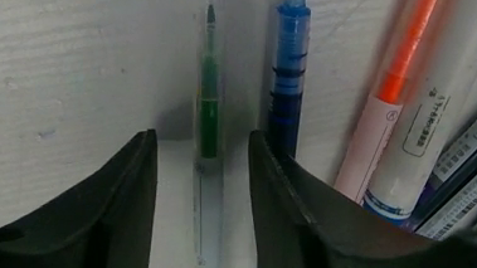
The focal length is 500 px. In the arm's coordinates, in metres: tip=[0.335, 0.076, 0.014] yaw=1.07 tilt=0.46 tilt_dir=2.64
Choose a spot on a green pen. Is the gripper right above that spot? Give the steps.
Green pen: pixel (209, 166)
Spot straight below the gripper: (201, 118)
Offset right in the image ≈ 0.003 m
Offset up in the image ≈ -0.018 m
Image right, in the arm's axes = (cos(yaw), sin(yaw)) = (cos(1.07), sin(1.07)) = (0.480, 0.877)
Image up, in the arm's axes = (-sin(yaw), cos(yaw)) = (-0.877, 0.480)
Move = offset right × image right + offset up × image up = 0.003 × (0.480, 0.877) + (-0.018) × (-0.877, 0.480) = (0.017, -0.006) m
Target = tip + move = (0.335, 0.076) + (0.017, -0.006) = (0.352, 0.070) m
Distance to move = √(0.017² + (-0.006)²) = 0.018 m
Lined up (within 0.02 m)? 0.018 < 0.02, so yes
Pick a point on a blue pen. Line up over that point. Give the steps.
Blue pen: pixel (292, 13)
Spot straight below the gripper: (201, 118)
Offset right in the image ≈ 0.025 m
Offset up in the image ≈ 0.035 m
Image right, in the arm's axes = (cos(yaw), sin(yaw)) = (cos(1.07), sin(1.07)) = (0.480, 0.877)
Image up, in the arm's axes = (-sin(yaw), cos(yaw)) = (-0.877, 0.480)
Move = offset right × image right + offset up × image up = 0.025 × (0.480, 0.877) + 0.035 × (-0.877, 0.480) = (-0.019, 0.039) m
Target = tip + move = (0.335, 0.076) + (-0.019, 0.039) = (0.316, 0.115) m
Distance to move = √((-0.019)² + 0.039²) = 0.043 m
Already lined up (within 0.02 m)? 0.043 ≥ 0.02, so no
